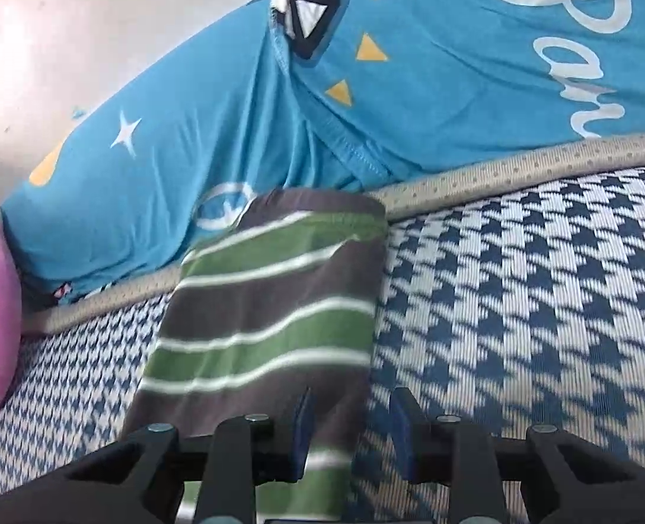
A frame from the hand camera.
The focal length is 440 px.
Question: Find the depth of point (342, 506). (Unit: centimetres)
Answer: Approx. 15.6 centimetres

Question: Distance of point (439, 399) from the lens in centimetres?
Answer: Approx. 17.5 centimetres

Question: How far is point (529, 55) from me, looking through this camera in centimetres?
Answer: Approx. 22.1 centimetres

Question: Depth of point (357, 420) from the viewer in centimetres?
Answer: Approx. 17.8 centimetres

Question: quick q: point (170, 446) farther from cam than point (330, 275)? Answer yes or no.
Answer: No

